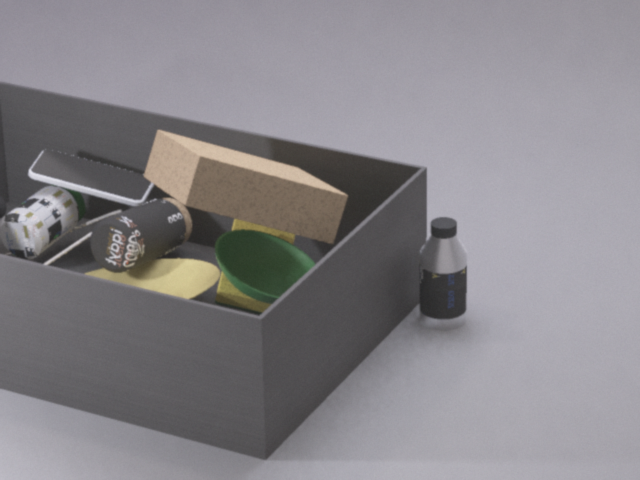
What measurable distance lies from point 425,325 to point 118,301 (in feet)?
1.364

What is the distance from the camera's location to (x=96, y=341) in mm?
2387

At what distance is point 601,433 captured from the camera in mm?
2382

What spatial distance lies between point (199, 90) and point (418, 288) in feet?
2.339

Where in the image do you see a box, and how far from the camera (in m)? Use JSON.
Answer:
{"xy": [245, 187], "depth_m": 2.434}

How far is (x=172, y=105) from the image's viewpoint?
3.177 meters

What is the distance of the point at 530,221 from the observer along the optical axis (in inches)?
111.49

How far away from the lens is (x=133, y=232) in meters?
2.626

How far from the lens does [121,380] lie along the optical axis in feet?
7.854

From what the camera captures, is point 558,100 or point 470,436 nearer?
point 470,436

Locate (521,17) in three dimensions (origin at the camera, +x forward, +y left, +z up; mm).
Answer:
(3457, -312, 345)

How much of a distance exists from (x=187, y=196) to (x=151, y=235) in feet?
0.817

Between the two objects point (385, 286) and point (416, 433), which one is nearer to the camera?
point (416, 433)

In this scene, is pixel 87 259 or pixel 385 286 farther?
pixel 87 259

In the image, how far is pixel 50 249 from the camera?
2.778 m

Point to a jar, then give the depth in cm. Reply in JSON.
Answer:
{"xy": [140, 234], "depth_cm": 263.6}

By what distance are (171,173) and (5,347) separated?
26.5cm

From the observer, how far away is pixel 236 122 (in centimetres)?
312.1

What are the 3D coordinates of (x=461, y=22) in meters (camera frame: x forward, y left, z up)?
(3.443, -0.218, 0.336)
